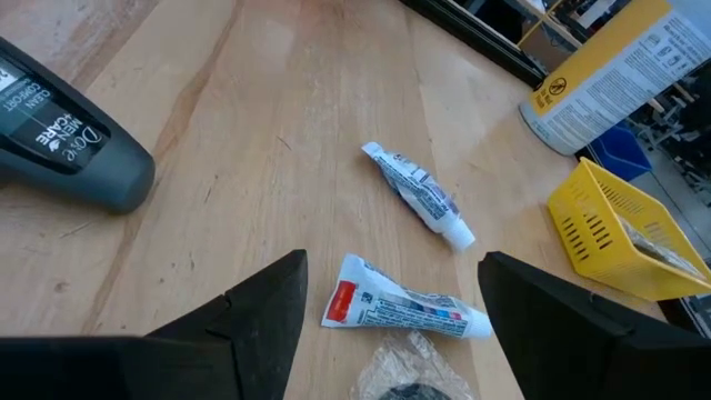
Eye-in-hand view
Operator: I need to know: is the surface at 8,112 over 6 centimeters from the camera? Answer yes or no.
Robot: Yes
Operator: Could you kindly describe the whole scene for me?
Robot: A light wooden surface is seen from above, with two black gripper fingers reaching in from the bottom corners. Small white tubes and a piece of clear crinkled plastic lie near the middle, with a dark grey bottle on the left. On the right are a yellow plastic basket and a yellow-and-white canister, with a cluttered area beyond the edge of the surface.
Operator: From the camera's point of view, is the packet located at 402,372 or the surface at 534,93 farther away?
Robot: The surface at 534,93
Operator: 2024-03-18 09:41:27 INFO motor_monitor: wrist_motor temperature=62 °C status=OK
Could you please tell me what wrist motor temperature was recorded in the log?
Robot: The recorded wrist motor temperature was 62 °C.
Operator: depth from camera for the surface at 53,125
Answer in centimetres.
Robot: Roughly 12.9 centimeters
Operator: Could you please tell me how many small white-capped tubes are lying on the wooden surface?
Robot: Two tubes.
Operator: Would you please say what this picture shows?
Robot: It shows a gripper's black fingers over a wooden surface with small tubes, a dark grey Dove Men+Care bottle, a yellow basket and a yellow-and-white canister.
